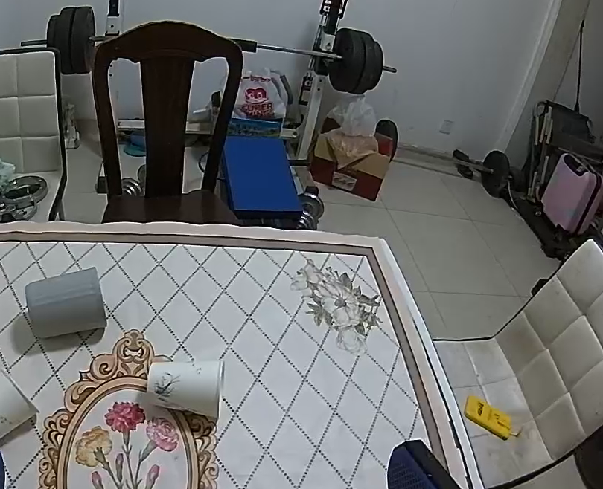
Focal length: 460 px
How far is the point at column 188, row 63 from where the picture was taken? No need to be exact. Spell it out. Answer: One thousand one hundred ninety millimetres.
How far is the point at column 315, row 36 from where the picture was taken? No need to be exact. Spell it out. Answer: Two thousand two hundred forty-nine millimetres.
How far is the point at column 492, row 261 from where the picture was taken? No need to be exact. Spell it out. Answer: Two thousand three hundred twelve millimetres.
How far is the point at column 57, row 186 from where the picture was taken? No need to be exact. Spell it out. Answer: One thousand two hundred seventy-four millimetres.
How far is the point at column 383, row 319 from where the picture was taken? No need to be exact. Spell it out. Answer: Seven hundred forty-five millimetres.
